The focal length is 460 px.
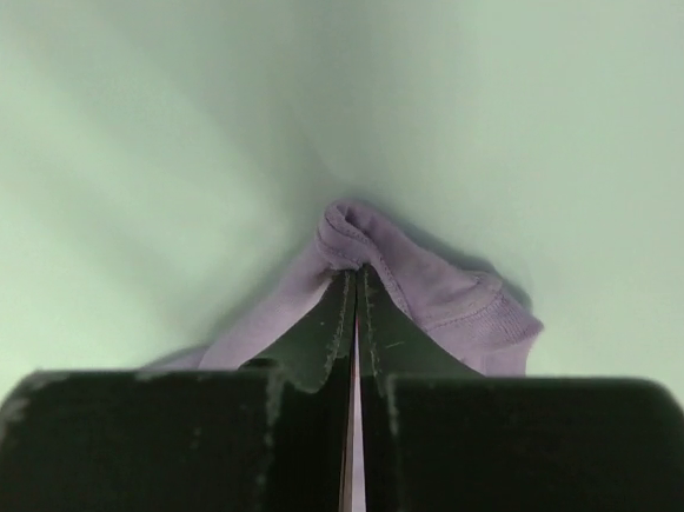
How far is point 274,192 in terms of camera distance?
0.523 ft

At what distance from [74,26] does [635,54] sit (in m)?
0.17

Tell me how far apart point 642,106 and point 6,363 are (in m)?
0.29

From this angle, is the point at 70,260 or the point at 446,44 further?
the point at 70,260

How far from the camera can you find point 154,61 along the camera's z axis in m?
0.14

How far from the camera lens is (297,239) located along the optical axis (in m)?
0.17

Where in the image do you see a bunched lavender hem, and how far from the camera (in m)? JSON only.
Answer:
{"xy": [445, 298], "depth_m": 0.161}

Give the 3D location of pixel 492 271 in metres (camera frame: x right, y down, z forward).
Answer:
(0.057, 0.006, 0.166)

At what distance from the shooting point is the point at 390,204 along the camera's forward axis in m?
0.16

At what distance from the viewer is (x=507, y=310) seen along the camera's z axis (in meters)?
0.16

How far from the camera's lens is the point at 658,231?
14.9 centimetres

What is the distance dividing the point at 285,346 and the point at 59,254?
0.466 ft

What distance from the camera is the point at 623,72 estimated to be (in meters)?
0.12

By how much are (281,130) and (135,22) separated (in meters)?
0.05

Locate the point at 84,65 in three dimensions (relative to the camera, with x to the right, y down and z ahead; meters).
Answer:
(-0.082, -0.060, 0.143)

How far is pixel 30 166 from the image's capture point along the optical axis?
0.16m
